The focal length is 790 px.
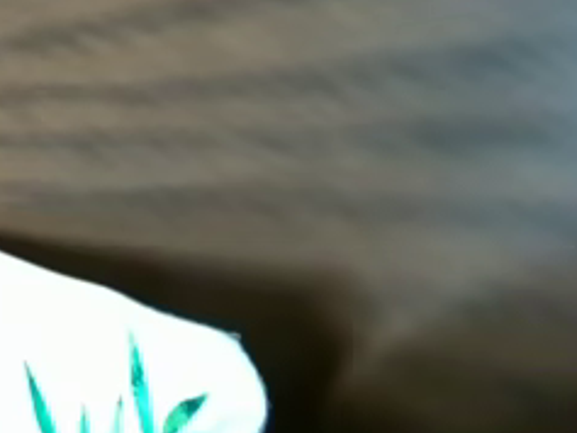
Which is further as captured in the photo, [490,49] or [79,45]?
[79,45]

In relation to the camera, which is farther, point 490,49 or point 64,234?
point 64,234

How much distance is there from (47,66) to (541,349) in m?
0.072

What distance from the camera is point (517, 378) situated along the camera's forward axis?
0.082m

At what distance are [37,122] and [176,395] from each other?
1.71 inches

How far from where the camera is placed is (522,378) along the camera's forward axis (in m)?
0.082

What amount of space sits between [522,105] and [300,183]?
0.084 feet

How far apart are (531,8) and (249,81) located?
0.102 ft

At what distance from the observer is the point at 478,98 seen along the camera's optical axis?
3.00 inches

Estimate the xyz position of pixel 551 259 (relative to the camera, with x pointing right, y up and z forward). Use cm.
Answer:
(2.4, -0.4, 7.7)

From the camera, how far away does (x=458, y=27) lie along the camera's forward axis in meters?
0.075

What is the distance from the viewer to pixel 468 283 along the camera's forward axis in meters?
0.082

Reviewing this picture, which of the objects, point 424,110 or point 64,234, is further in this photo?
point 64,234

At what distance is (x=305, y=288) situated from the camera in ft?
0.306

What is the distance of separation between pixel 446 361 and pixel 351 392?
13mm

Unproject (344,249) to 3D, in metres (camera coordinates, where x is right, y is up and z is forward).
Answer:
(0.006, -0.004, 0.089)

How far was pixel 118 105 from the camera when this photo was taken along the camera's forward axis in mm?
101

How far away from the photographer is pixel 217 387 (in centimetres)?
9.8

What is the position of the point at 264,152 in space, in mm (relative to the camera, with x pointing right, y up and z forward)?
(-3, 7, 91)

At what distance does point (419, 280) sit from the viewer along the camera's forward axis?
8.5 centimetres
